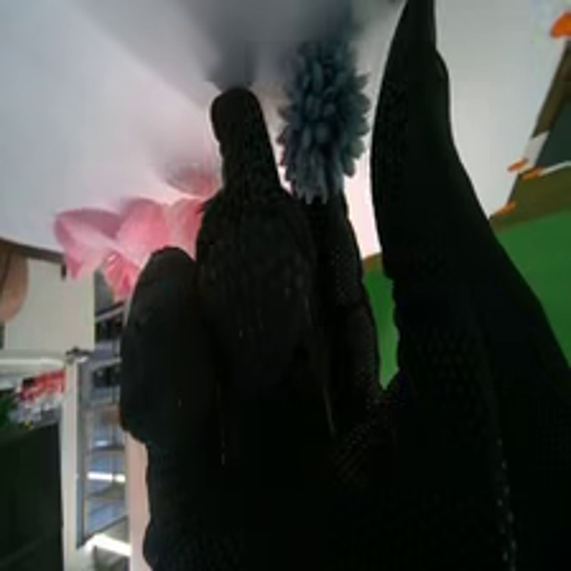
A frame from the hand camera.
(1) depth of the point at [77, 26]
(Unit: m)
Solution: around 0.088 m
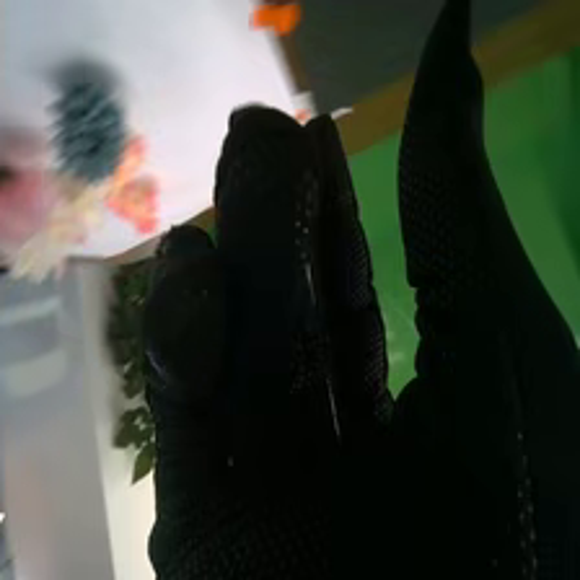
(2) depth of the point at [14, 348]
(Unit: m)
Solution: around 2.546 m
